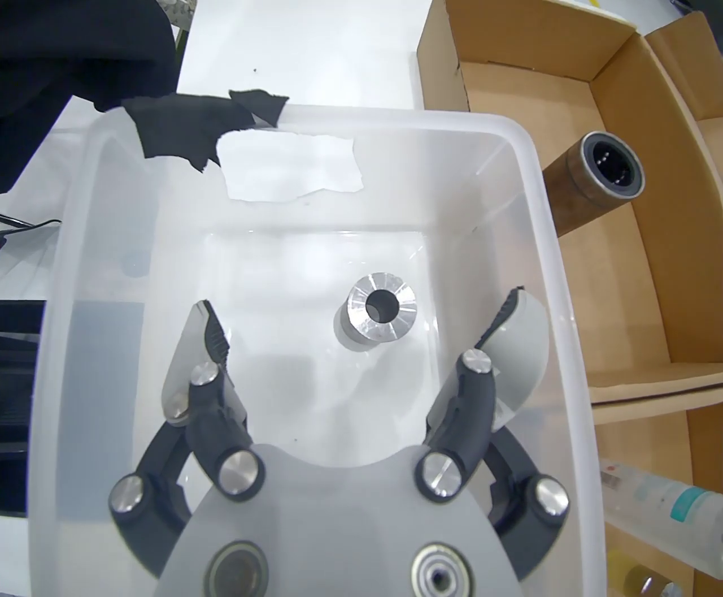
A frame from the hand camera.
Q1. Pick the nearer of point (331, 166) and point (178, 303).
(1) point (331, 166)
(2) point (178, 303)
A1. (1)

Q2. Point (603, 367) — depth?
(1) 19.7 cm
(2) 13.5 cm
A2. (1)

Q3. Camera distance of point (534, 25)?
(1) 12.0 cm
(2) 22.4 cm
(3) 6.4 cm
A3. (2)

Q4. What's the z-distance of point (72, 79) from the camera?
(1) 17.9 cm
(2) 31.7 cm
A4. (2)

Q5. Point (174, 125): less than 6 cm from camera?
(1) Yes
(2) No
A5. (2)

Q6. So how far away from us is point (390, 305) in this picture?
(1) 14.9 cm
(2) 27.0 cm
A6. (1)

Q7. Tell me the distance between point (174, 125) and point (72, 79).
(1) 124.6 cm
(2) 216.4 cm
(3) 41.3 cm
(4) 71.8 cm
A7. (3)

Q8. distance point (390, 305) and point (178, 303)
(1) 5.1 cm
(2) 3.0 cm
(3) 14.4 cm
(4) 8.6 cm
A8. (3)

